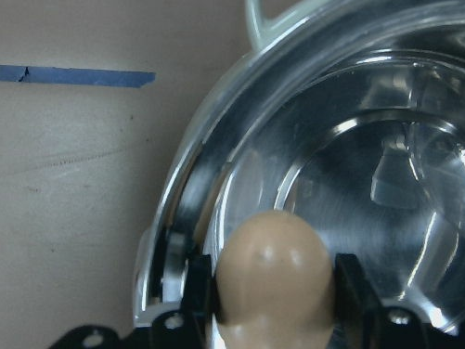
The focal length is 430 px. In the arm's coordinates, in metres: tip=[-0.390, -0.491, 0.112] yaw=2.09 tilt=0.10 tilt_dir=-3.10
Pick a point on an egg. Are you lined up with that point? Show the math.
Egg: at (275, 270)
Where the gripper would land: (272, 282)
Error right in the image ~ -0.001 m
Error up in the image ~ 0.014 m
Image right, in the arm's axes = (cos(yaw), sin(yaw)) = (cos(2.09), sin(2.09)) = (-0.496, 0.868)
Image up, in the arm's axes = (-sin(yaw), cos(yaw)) = (-0.868, -0.496)
Move = error right * image right + error up * image up = -0.001 * (-0.496, 0.868) + 0.014 * (-0.868, -0.496) = (-0.012, -0.008) m
New position = tip + move = (-0.390, -0.491) + (-0.012, -0.008) = (-0.402, -0.499) m
Length of the move = sqrt((-0.012)**2 + (-0.008)**2) = 0.014 m
Lined up (within 0.02 m)? 0.014 < 0.02, so yes
